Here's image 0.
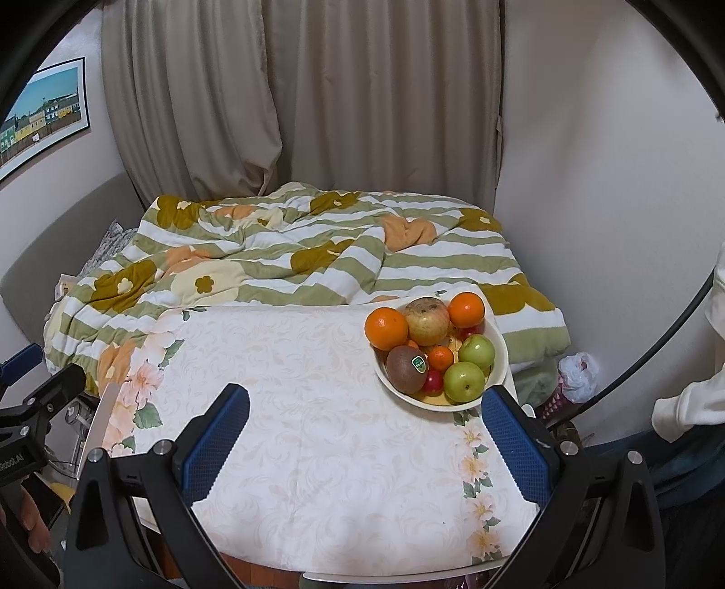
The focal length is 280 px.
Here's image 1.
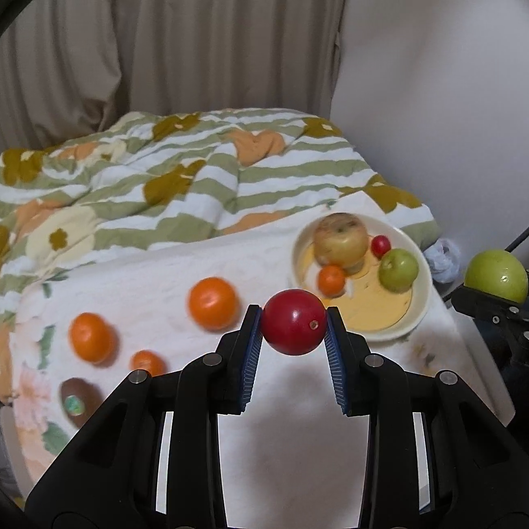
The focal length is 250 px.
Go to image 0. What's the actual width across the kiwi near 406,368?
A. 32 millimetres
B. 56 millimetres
B.
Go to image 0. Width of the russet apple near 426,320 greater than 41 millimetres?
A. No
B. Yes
B.
